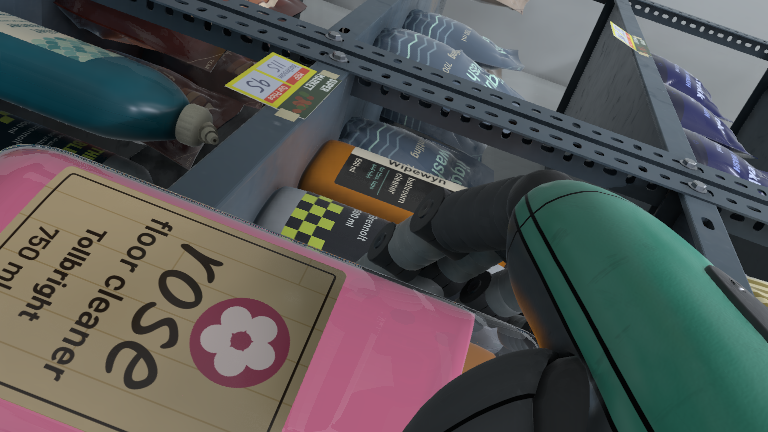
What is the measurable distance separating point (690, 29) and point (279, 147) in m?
1.223

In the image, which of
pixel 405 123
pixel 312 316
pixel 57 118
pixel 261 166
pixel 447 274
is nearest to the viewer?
pixel 312 316

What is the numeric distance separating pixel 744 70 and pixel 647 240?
1.998 meters

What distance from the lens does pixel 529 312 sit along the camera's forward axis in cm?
11.6

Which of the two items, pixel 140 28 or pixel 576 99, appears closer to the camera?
pixel 140 28

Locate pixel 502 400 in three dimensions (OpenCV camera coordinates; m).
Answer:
(0.018, 0.027, 0.096)

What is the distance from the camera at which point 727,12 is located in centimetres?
175.1

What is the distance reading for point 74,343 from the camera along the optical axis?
6.14 inches

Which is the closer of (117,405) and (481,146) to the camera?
(117,405)

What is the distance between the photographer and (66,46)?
526mm

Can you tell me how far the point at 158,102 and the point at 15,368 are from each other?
401 millimetres

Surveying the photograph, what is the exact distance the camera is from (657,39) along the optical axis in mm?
1825

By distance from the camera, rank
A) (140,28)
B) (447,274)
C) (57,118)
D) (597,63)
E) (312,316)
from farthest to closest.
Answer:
1. (597,63)
2. (140,28)
3. (57,118)
4. (447,274)
5. (312,316)

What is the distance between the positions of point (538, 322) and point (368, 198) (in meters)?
0.416

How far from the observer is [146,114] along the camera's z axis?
513 mm

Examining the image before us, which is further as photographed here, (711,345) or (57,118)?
(57,118)

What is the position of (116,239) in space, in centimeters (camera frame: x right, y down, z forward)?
(-7.3, 0.6, 17.6)

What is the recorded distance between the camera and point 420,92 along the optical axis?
0.570 meters

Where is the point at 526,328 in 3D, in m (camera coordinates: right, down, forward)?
(0.046, 0.036, 0.207)

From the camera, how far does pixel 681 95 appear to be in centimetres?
97.7

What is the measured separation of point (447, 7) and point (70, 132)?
53.39 inches

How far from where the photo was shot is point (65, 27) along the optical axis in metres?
0.723

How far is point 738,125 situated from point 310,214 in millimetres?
1305
